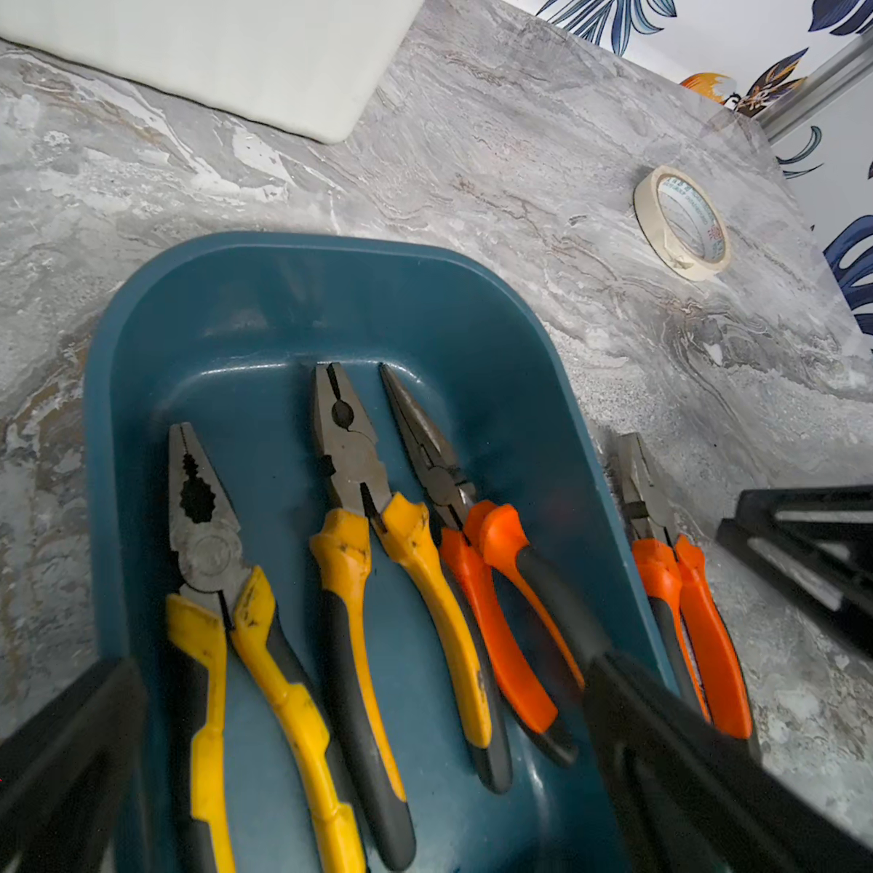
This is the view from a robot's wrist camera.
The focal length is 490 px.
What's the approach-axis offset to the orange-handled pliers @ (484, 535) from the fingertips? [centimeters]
8.2 centimeters

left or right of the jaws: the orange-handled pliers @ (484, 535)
right

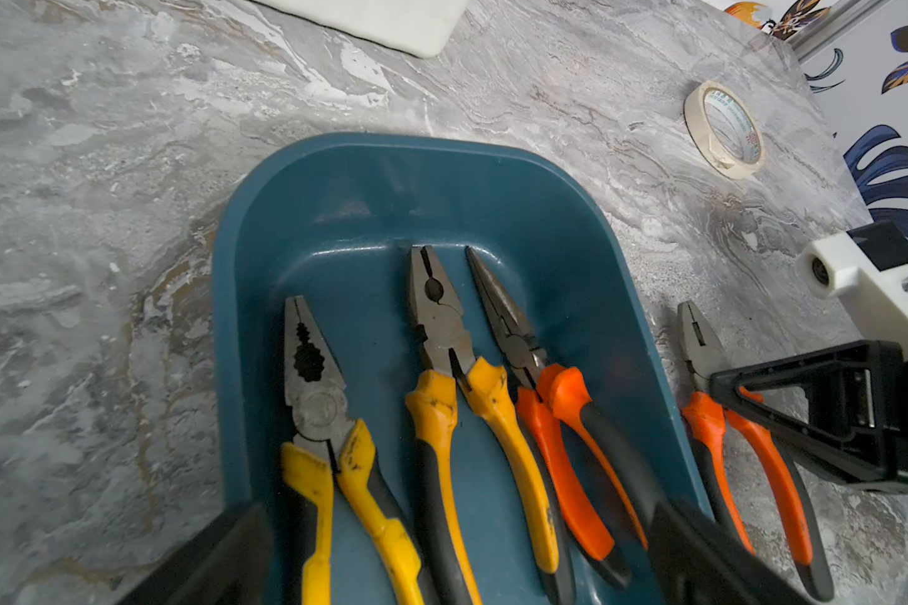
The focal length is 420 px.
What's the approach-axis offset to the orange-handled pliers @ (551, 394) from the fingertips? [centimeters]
8.6 centimeters

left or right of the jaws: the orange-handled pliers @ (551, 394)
right

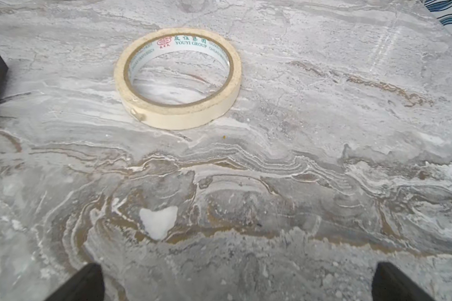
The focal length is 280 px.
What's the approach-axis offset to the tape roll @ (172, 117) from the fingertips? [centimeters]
11.0 centimeters

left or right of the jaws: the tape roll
left

